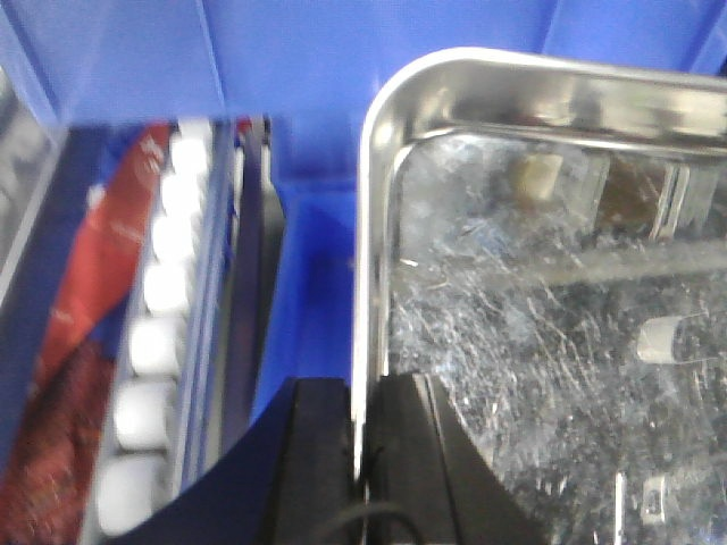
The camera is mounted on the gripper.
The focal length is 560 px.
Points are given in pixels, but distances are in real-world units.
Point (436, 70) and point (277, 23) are 17.9 cm apart.
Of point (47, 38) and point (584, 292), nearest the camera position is point (584, 292).
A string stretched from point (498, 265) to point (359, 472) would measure 10.0 cm.
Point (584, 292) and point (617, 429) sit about 4.1 cm from each other.
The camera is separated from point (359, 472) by 9.1 cm.
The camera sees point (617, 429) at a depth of 16.4 cm.
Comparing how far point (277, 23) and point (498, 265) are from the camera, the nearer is point (498, 265).
